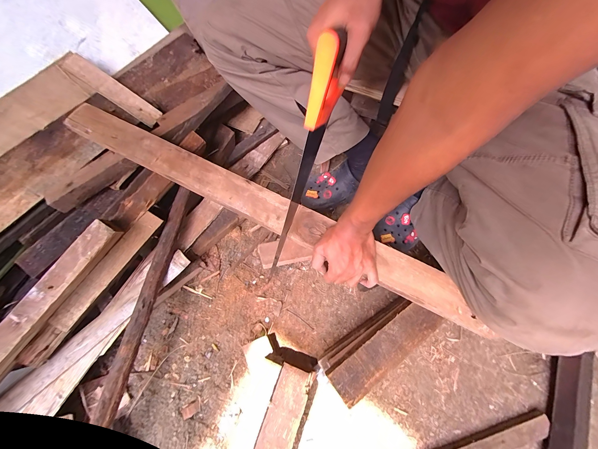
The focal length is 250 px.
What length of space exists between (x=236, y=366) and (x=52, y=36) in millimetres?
862

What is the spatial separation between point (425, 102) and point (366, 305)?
0.500m

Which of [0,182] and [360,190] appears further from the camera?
[0,182]

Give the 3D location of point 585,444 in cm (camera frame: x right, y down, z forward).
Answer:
(52.2, 40.1, 46.4)

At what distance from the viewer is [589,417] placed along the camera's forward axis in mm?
487

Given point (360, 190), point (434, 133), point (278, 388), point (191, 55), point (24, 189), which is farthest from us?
point (191, 55)

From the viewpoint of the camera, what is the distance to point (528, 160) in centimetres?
27.1

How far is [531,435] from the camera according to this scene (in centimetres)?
48.8

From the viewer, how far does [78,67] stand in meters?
0.574

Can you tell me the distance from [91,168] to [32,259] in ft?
0.709

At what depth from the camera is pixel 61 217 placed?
587 mm

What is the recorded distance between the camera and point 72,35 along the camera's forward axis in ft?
1.963

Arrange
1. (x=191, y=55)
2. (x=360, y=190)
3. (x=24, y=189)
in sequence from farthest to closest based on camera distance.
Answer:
(x=191, y=55), (x=24, y=189), (x=360, y=190)

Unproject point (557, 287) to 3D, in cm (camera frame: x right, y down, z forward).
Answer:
(20.5, 5.0, 20.2)

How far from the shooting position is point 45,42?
0.570 metres

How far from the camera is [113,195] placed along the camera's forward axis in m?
0.583

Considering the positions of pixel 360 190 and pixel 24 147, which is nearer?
pixel 360 190

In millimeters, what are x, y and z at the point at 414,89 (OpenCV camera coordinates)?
(96, -111, 211)

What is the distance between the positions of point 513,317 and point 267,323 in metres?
0.503

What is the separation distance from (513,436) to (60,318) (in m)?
0.892

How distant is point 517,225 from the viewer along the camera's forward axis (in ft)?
0.801

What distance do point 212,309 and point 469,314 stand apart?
538 millimetres
